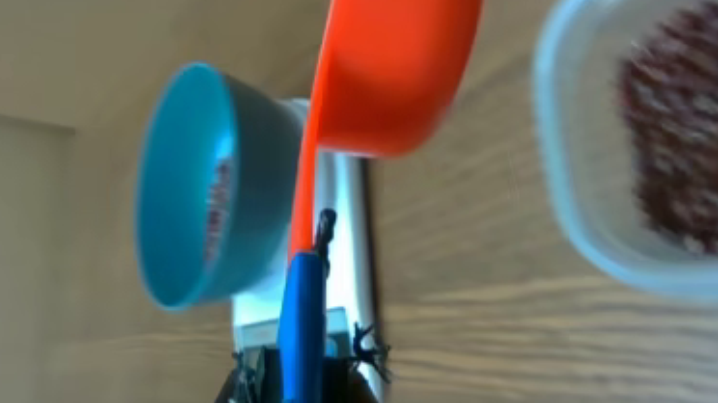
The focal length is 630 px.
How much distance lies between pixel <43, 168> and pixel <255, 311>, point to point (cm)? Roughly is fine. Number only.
78
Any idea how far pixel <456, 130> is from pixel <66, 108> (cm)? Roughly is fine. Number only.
83
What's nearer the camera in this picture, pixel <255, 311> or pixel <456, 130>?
pixel <456, 130>
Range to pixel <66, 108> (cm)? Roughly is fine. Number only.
100
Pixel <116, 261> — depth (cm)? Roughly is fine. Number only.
81
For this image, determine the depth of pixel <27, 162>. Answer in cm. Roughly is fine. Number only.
106
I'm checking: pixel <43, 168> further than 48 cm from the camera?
yep
